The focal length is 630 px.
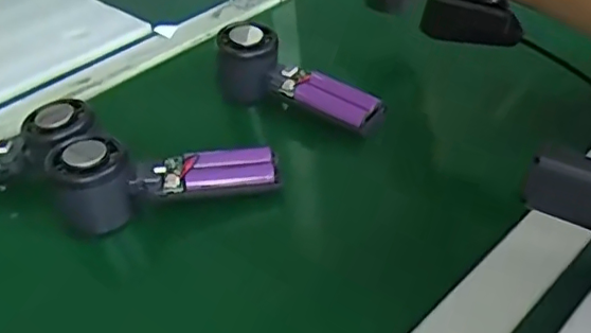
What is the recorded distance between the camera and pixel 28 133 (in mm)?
479

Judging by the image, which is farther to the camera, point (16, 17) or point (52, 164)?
point (16, 17)

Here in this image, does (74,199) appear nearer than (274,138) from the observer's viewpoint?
Yes

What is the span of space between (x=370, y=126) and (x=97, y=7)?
0.416 metres

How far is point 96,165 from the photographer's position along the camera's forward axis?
0.438 metres

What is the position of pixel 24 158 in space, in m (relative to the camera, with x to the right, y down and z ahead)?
(-0.213, -0.006, 0.494)

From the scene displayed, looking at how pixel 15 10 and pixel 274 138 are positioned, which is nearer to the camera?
pixel 274 138

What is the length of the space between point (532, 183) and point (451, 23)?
0.147m

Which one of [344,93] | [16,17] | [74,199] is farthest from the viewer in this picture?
[16,17]

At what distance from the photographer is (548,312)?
35.4cm

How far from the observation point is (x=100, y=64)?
0.630m

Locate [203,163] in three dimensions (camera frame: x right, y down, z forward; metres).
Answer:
(-0.068, -0.002, 0.467)

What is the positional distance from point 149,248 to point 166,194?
0.065 meters

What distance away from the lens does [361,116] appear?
1.662 ft

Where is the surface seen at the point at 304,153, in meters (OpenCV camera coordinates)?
(0.008, -0.012, 0.581)

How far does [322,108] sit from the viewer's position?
1.687 feet

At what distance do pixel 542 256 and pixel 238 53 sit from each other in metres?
0.295

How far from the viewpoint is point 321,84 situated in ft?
1.756

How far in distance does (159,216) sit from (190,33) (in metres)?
0.278

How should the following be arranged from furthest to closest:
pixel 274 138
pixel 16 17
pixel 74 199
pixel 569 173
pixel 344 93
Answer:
1. pixel 16 17
2. pixel 274 138
3. pixel 344 93
4. pixel 74 199
5. pixel 569 173

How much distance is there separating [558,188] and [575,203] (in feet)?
0.042

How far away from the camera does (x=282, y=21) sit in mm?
762

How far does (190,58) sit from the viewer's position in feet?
2.499
